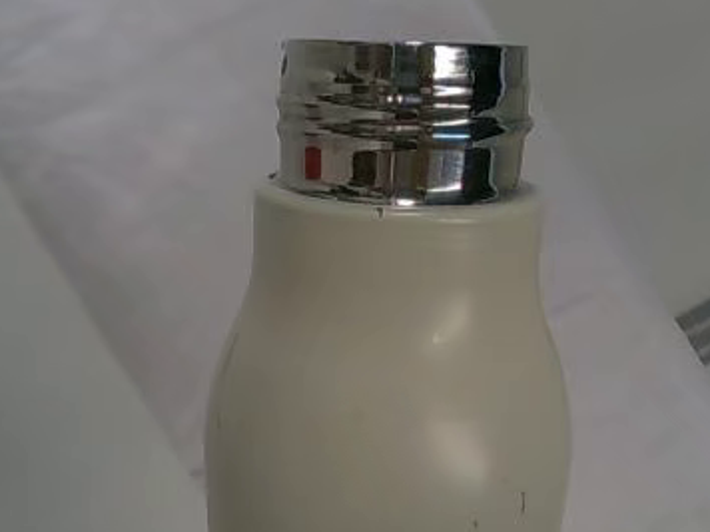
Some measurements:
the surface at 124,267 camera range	56.1 cm.
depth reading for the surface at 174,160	55.4 cm.
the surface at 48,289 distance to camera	47.6 cm.
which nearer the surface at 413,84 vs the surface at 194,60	The surface at 413,84.
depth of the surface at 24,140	57.5 cm.
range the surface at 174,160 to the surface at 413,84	46.2 cm.
